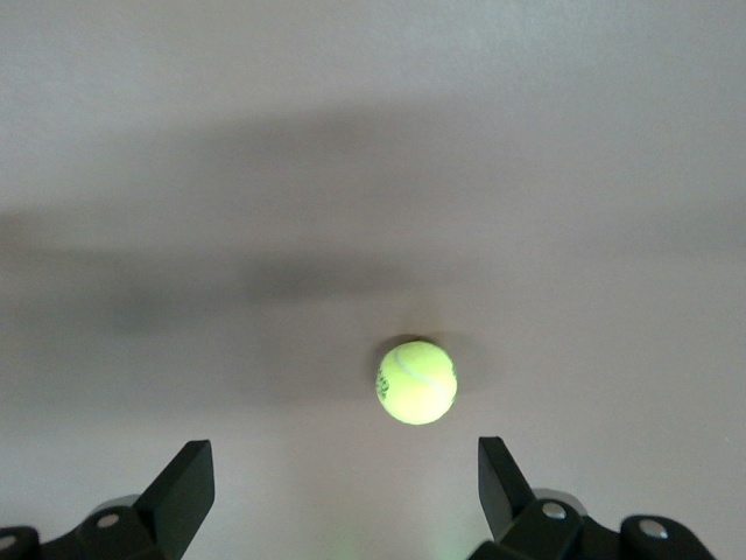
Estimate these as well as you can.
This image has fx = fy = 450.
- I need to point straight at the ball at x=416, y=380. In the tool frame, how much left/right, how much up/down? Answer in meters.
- 0.044 m to the right / 0.038 m down
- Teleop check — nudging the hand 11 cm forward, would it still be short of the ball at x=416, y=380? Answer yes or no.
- Yes
